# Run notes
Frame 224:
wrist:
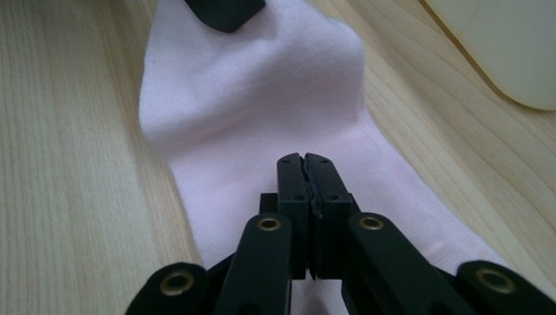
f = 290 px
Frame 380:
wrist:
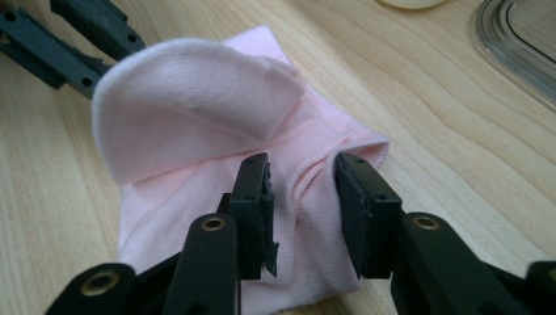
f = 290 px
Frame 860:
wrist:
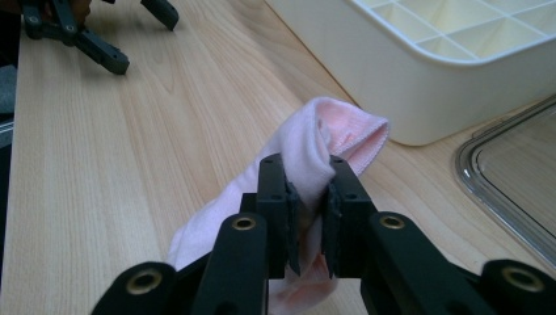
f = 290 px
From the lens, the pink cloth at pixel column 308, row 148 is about 3.6 inches away.
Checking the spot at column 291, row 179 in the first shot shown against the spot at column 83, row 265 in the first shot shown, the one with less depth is the spot at column 291, row 179 in the first shot shown.
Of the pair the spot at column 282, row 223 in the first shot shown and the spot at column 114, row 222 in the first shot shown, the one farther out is the spot at column 114, row 222 in the first shot shown.
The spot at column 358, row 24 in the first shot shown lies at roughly 6.2 inches from the camera.
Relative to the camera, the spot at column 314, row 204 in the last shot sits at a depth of 3.6 inches.
